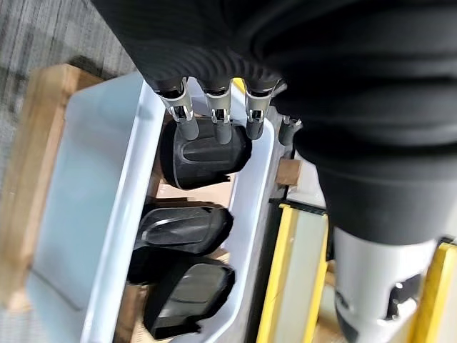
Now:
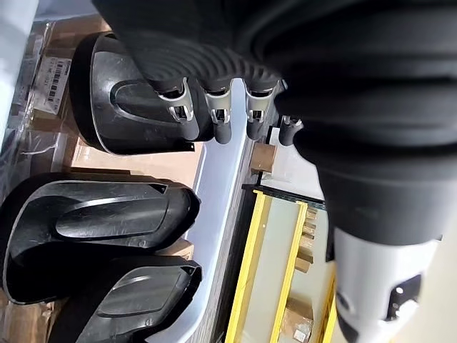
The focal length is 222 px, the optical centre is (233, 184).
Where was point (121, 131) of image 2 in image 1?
[184, 172]
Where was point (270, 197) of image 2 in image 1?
[297, 210]
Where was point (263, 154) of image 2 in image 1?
[289, 169]
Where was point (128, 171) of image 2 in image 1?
[186, 198]
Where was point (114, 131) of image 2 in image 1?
[180, 172]
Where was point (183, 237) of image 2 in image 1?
[222, 246]
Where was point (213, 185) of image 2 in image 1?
[244, 204]
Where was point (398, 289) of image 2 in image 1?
on the gripper
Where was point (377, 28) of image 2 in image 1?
on the gripper
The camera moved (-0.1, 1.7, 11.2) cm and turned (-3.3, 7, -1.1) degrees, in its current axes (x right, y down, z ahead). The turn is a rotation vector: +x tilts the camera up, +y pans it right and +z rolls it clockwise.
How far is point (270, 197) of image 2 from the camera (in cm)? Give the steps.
In image 1: (297, 210)
Lens distortion: small
Corrected for the turn = (297, 210) rotated by (3.3, -7, 1.1) degrees = (268, 198)
Disparity in x = 268 - 270 = -2 px, too small to triangulate
Depth ≈ 140.9 cm
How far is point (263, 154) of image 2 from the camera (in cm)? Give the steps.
In image 1: (289, 169)
Lens distortion: small
Corrected for the turn = (289, 169) rotated by (3.3, -7, 1.1) degrees = (261, 157)
Disparity in y = 157 - 154 = 3 px, too small to triangulate
Depth ≈ 139.2 cm
